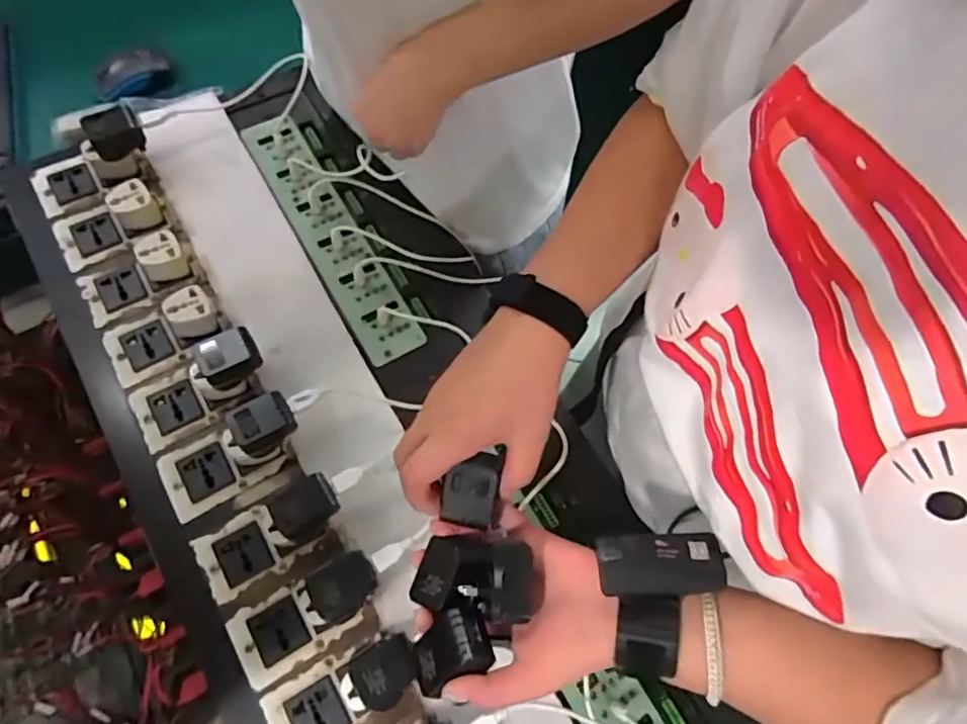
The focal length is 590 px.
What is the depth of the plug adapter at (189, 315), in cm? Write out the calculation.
Opposite edges: (181, 288), (205, 336)
Actual size ≈ 5.1 cm
Size in pixels = sqrt((205 - 181)^2 + (336 - 288)^2) = 54 px
Distance = focal length * actual size / size in pixels = 590 * 5.1 / 54 = 55.7 cm
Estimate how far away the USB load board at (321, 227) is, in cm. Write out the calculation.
Opposite edges: (262, 122), (401, 355)
Actual size ≈ 28.4 cm
Size in pixels = sqrt((401 - 262)^2 + (355 - 122)^2) = 271 px
Distance = focal length * actual size / size in pixels = 590 * 28.4 / 271 = 61.8 cm
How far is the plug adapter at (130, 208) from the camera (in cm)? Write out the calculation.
Opposite edges: (119, 184), (152, 228)
Actual size ≈ 5.5 cm
Size in pixels = sqrt((152 - 119)^2 + (228 - 184)^2) = 55 px
Distance = focal length * actual size / size in pixels = 590 * 5.5 / 55 = 59.0 cm
